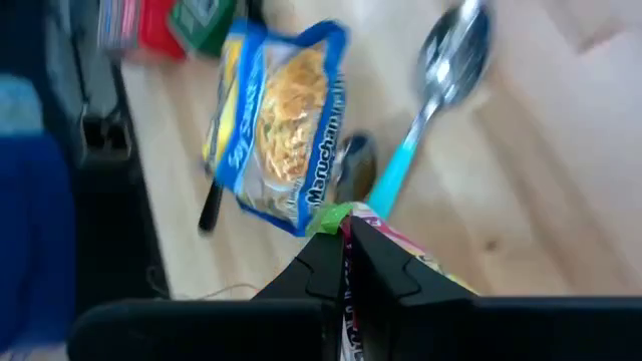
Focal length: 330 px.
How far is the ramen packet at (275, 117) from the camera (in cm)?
20.7
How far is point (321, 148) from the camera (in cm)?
19.0
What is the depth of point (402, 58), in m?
0.210
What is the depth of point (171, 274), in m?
0.322
